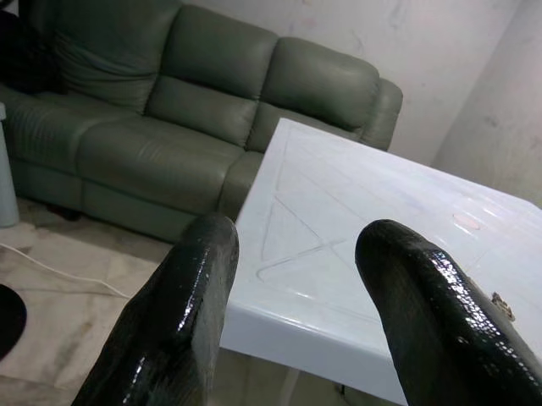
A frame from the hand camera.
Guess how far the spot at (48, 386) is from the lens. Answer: ~85.1 cm
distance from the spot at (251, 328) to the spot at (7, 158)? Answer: ~130.4 cm
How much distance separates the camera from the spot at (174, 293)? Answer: ~6.2 cm
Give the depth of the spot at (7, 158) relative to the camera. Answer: ~116.1 cm
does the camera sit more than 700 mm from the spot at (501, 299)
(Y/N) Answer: N
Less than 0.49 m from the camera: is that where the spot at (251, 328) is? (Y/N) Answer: Y
